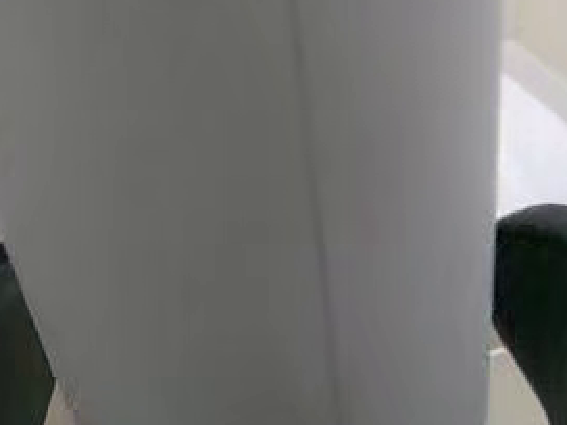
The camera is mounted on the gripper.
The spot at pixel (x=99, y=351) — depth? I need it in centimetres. About 6.7 centimetres.
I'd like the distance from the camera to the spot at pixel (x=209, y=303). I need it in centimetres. Estimated at 6.3 centimetres.
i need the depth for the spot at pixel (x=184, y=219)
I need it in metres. About 0.060 metres from the camera.
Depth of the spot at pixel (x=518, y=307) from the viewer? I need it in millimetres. 96 millimetres from the camera.
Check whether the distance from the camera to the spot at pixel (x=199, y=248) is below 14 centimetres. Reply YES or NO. YES
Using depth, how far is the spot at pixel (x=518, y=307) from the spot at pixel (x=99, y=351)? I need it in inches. Approximately 2.0 inches.
